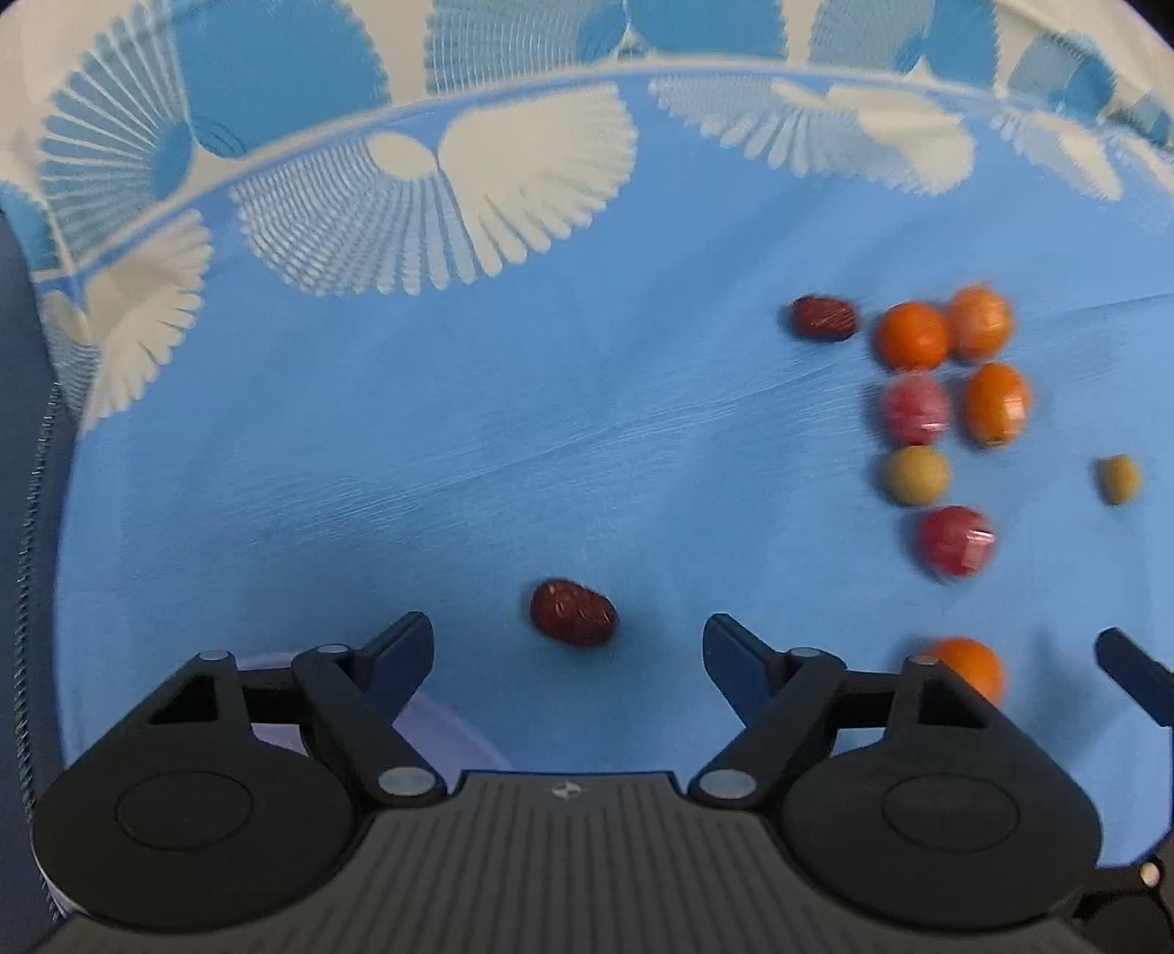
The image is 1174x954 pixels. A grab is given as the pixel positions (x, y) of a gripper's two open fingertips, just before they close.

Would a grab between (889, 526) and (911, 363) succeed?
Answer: No

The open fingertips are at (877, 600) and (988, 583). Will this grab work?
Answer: No

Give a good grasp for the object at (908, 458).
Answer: [[863, 425], [992, 559]]

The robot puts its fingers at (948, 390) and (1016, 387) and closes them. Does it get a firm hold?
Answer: Yes

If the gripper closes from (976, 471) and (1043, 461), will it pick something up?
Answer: No

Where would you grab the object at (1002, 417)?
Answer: [[941, 373], [1029, 450]]

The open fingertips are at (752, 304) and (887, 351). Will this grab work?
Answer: No

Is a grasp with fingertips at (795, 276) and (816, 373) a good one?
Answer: Yes

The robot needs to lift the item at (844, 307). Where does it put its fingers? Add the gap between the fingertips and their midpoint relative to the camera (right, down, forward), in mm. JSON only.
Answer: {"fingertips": [[820, 279], [826, 375]], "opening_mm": 60, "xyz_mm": [120, -79, 232]}

